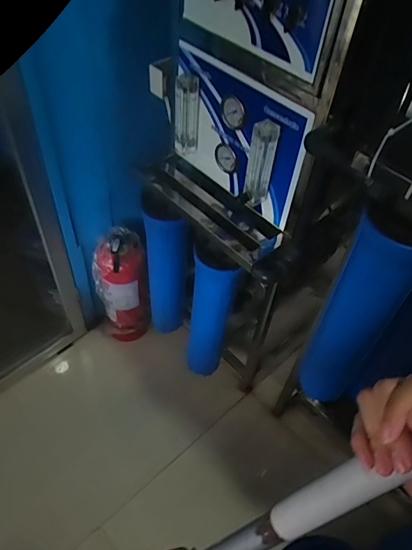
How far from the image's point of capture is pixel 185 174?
1069mm

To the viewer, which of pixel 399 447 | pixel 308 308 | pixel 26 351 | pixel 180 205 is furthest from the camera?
pixel 308 308

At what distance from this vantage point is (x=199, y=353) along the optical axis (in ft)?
4.105

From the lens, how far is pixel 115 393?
1.432 metres

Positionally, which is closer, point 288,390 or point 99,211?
point 99,211

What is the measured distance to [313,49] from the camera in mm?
667

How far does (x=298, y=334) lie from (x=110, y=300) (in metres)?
0.920

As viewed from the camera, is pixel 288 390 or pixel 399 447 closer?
pixel 399 447

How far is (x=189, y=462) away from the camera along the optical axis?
1.359 metres

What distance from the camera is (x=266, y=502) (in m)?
1.304

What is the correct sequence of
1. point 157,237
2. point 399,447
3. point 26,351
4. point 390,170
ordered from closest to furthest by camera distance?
point 399,447 → point 390,170 → point 157,237 → point 26,351

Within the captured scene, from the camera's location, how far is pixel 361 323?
2.496ft

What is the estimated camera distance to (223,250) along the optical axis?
92.2cm

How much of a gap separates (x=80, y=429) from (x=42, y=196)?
76.7 centimetres

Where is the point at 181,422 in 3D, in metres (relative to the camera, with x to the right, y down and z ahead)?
(-0.077, 0.473, 1.409)

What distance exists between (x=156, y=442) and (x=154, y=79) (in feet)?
3.427

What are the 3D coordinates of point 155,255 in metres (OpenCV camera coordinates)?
(-0.137, -0.052, 1.192)

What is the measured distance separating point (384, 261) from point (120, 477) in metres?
1.092

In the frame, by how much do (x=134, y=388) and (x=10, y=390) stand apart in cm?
39.7

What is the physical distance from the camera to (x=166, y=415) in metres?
1.418

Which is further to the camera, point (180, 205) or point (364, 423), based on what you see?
point (180, 205)

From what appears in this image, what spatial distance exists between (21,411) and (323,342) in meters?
1.034

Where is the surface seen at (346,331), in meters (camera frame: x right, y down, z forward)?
(0.251, 0.101, 0.788)
